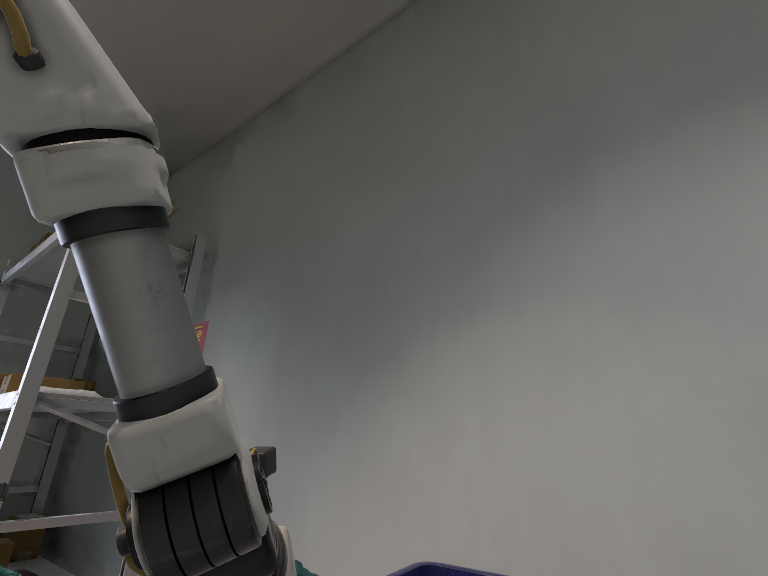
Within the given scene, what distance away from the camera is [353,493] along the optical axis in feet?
2.99

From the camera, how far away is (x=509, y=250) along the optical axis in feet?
2.82

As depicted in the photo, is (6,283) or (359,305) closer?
(359,305)

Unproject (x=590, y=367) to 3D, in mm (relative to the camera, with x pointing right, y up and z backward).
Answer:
(357, -137, -698)

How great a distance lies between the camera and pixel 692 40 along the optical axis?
76.3cm

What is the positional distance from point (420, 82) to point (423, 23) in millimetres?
245

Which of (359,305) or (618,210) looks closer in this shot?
(618,210)

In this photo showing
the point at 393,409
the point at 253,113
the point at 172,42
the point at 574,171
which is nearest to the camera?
the point at 574,171

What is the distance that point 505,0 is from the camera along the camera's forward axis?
3.609 ft

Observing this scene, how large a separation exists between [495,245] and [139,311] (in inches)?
30.60

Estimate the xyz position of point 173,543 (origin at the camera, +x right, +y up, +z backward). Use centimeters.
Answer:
(-10.9, -13.2, -20.8)

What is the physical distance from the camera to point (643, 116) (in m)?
0.78

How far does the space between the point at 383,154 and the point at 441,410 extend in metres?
0.76

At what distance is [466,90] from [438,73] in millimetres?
144

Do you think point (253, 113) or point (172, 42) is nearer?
point (172, 42)

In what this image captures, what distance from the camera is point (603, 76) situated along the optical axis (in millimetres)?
852

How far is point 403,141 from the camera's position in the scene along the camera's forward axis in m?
1.18

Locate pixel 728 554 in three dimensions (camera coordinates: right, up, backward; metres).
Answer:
(0.453, -0.350, -0.531)

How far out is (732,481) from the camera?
55.0 cm

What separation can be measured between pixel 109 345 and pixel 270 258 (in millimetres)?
1235

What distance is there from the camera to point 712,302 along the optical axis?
0.62m

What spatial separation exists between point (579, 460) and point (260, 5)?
5.354 feet

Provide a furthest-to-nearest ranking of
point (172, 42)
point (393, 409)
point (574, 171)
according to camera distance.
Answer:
point (172, 42) > point (393, 409) > point (574, 171)
